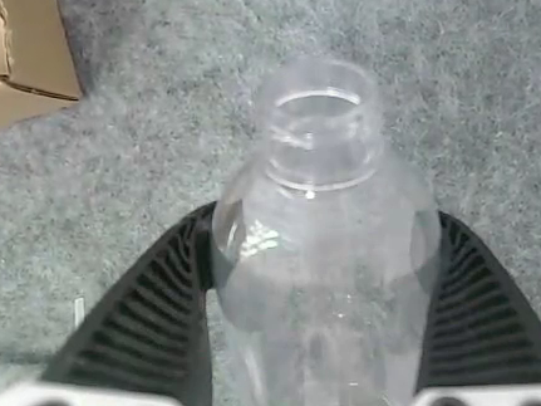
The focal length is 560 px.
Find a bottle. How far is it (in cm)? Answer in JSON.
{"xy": [325, 253], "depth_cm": 11.9}
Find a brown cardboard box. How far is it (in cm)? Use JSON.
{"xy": [16, 52], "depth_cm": 16.5}
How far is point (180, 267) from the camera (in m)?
0.108
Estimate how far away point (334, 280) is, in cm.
12.0
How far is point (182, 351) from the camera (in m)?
0.088
